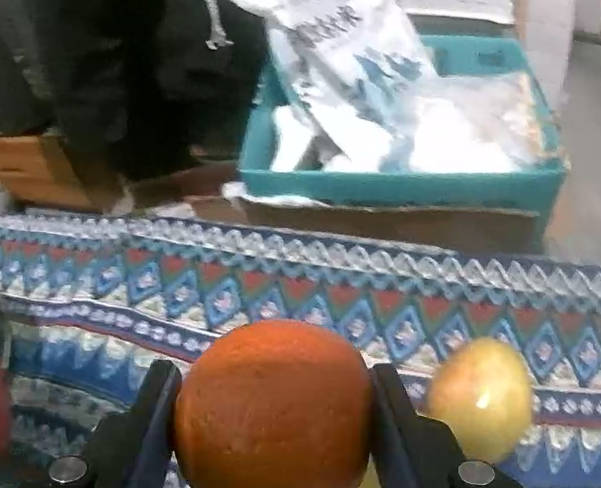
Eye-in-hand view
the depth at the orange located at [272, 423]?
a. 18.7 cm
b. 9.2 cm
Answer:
b
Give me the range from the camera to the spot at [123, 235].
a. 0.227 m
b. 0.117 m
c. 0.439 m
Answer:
c
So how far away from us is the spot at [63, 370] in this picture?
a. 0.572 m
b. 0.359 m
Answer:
b
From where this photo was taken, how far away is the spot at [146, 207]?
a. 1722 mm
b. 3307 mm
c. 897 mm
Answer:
c
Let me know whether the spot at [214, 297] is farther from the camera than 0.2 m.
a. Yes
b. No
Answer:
a
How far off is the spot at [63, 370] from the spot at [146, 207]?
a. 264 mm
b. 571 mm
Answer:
b
